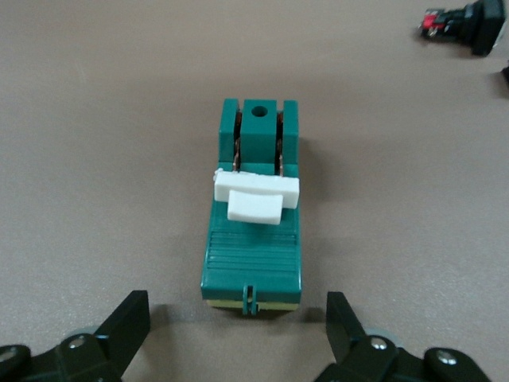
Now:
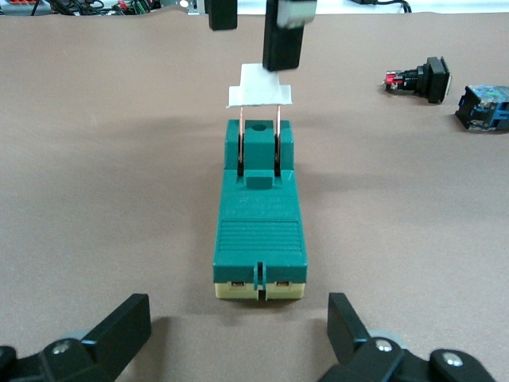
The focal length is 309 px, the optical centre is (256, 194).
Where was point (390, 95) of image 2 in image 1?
[425, 42]
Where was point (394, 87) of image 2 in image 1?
[432, 33]
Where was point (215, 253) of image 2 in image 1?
[204, 270]
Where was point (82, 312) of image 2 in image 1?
[74, 314]
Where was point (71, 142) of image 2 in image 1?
[59, 105]
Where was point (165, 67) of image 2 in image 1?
out of view
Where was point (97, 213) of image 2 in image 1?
[88, 198]
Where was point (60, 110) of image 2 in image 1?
[45, 60]
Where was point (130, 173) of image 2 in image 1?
[122, 147]
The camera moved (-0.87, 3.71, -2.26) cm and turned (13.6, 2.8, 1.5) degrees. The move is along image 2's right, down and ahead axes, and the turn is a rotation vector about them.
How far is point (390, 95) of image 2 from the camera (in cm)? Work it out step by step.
In image 1: (425, 42)
Lens distortion: small
With the camera's turn undone = (425, 42) rotated by (-13.6, -2.8, -1.5) degrees = (391, 124)
Disparity in y = 124 − 95 = 29 px
Pixels from centre = 124 − 194 = -70 px
Depth = (focal length × move down − pixels from centre × move ahead) ÷ disparity = (309 × 3.71 − (-70) × (-2.26)) ÷ 29 = (1146.39 − 158.2) ÷ 29 = 988.19 ÷ 29 = 34.1 cm
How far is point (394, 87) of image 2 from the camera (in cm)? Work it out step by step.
In image 1: (432, 33)
Lens distortion: small
With the camera's turn undone = (432, 33) rotated by (-13.6, -2.8, -1.5) degrees = (396, 116)
Disparity in y = 116 − 87 = 29 px
Pixels from centre = 116 − 194 = -78 px
Depth = (focal length × move down − pixels from centre × move ahead) ÷ disparity = (309 × 3.71 − (-78) × (-2.26)) ÷ 29 = (1146.39 − 176.28) ÷ 29 = 970.11 ÷ 29 = 33.5 cm
